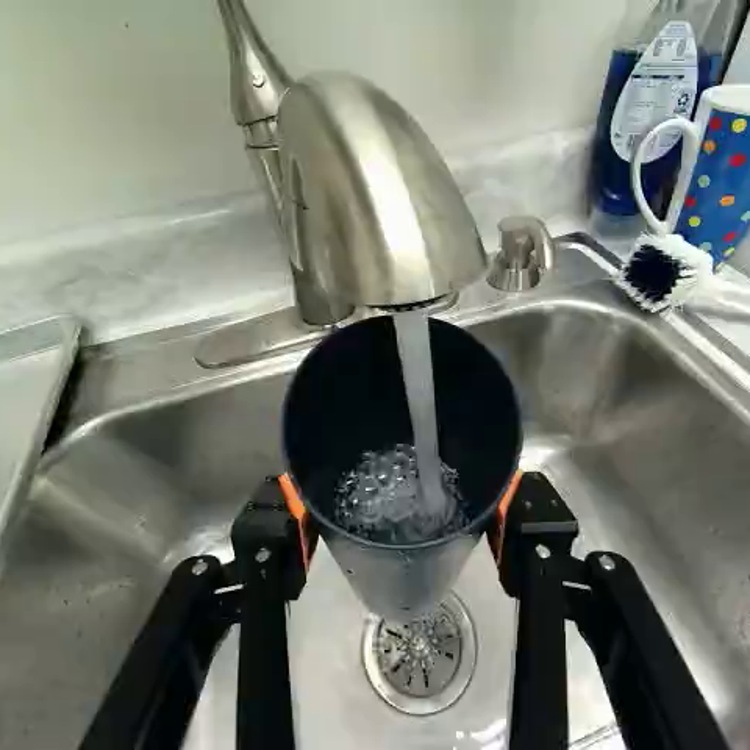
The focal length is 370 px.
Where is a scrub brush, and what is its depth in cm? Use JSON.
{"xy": [667, 272], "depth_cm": 31.2}
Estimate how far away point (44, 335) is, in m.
0.365
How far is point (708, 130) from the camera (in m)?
0.288
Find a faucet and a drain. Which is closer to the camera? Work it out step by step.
Faucet: at (378, 233), depth ~ 10.6 cm
Drain: at (421, 660), depth ~ 36.5 cm
Compare the depths: 10.6 < 36.5
Closer to the camera: faucet
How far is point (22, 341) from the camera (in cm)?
36.2
